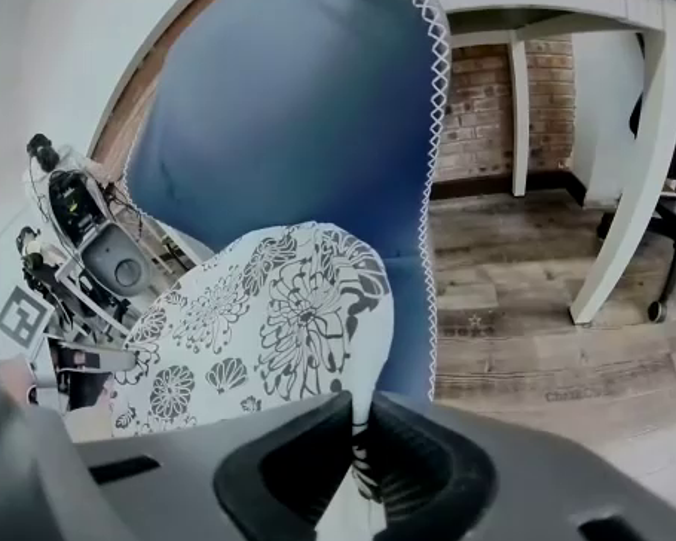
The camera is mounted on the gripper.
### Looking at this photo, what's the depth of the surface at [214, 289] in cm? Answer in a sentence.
The surface at [214, 289] is at a depth of 24.3cm.

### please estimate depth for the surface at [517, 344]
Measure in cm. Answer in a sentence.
The surface at [517, 344] lies at roughly 70.2cm from the camera.

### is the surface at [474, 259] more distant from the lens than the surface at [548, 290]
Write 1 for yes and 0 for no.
1

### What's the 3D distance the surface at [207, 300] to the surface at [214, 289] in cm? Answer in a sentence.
The straight-line distance between the surface at [207, 300] and the surface at [214, 289] is 1.6cm.

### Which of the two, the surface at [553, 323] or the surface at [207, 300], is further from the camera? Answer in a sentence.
Of the two, the surface at [553, 323] and the surface at [207, 300], the farther is the surface at [553, 323].

